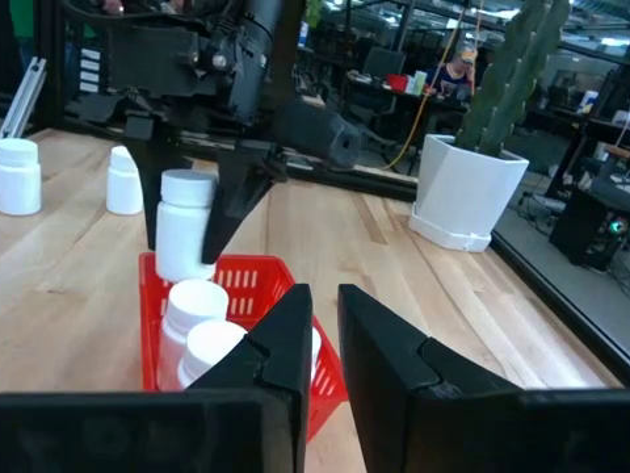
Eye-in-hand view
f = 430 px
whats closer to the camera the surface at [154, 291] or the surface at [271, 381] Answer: the surface at [271, 381]
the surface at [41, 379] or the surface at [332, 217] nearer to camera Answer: the surface at [41, 379]
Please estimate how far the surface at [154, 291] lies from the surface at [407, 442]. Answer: approximately 26.9cm
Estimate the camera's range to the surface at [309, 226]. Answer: approximately 58.8cm
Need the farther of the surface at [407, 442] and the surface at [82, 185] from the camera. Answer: the surface at [82, 185]
